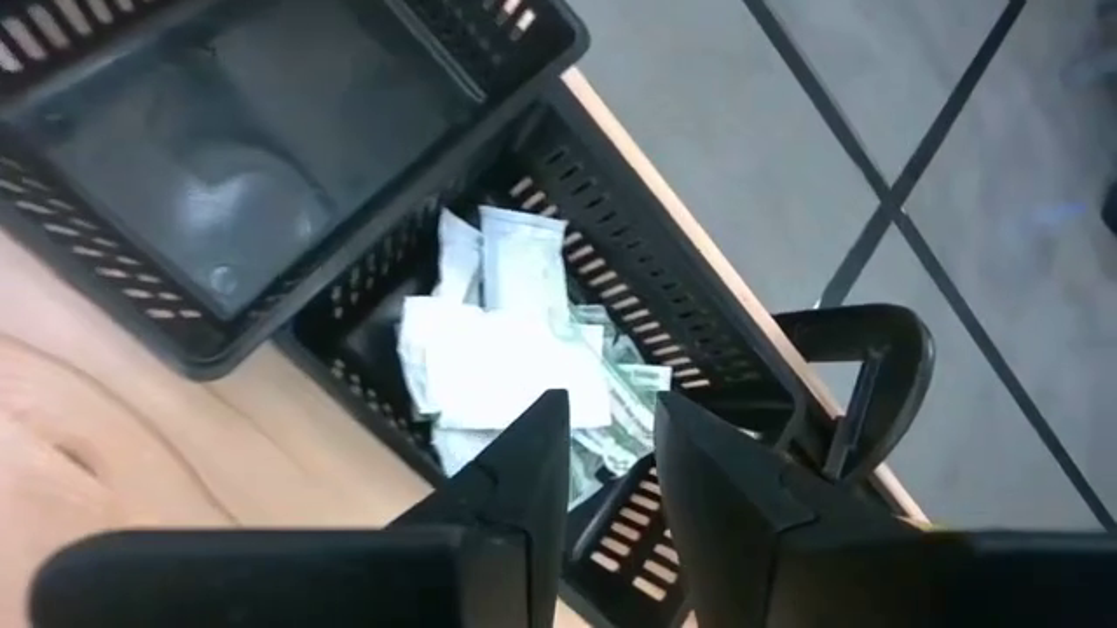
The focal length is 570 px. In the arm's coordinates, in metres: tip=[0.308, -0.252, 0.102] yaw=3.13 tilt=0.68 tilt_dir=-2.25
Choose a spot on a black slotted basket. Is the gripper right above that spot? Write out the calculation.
Black slotted basket: pixel (498, 44)
Spot straight below the gripper: (479, 408)
Gap right in the image ≈ 0.005 m
Gap up in the image ≈ 0.131 m
Image right, in the arm's axes = (cos(yaw), sin(yaw)) = (cos(3.13), sin(3.13)) = (-1.000, 0.012)
Image up, in the arm's axes = (-sin(yaw), cos(yaw)) = (-0.012, -1.000)
Move = gap right × image right + gap up × image up = 0.005 × (-1.000, 0.012) + 0.131 × (-0.012, -1.000) = (-0.007, -0.131) m
Goal = tip + move = (0.308, -0.252) + (-0.007, -0.131) = (0.301, -0.383) m
Distance to move = √((-0.007)² + (-0.131)²) = 0.131 m
Lined up (within 0.02 m)? 0.131 ≥ 0.02, so no
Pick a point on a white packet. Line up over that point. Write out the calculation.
White packet: pixel (526, 271)
Spot straight below the gripper: (479, 408)
Gap right in the image ≈ 0.022 m
Gap up in the image ≈ 0.050 m
Image right, in the arm's axes = (cos(yaw), sin(yaw)) = (cos(3.13), sin(3.13)) = (-1.000, 0.012)
Image up, in the arm's axes = (-sin(yaw), cos(yaw)) = (-0.012, -1.000)
Move = gap right × image right + gap up × image up = 0.022 × (-1.000, 0.012) + 0.050 × (-0.012, -1.000) = (-0.023, -0.050) m
Goal = tip + move = (0.308, -0.252) + (-0.023, -0.050) = (0.285, -0.302) m
Distance to move = √((-0.023)² + (-0.050)²) = 0.055 m
Lined up before moving (within 0.02 m)? 0.055 ≥ 0.02, so no
